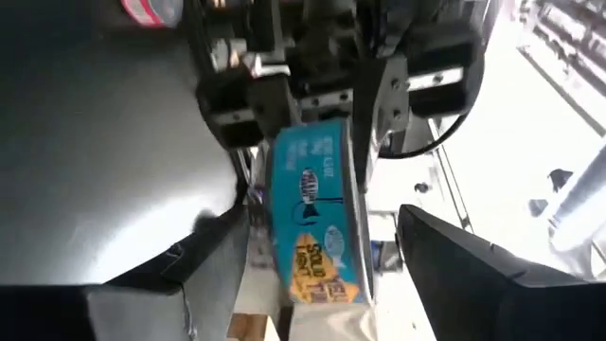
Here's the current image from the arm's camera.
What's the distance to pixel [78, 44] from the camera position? 0.27m
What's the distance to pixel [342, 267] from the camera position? 0.11m
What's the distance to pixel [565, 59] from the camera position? 2.76m
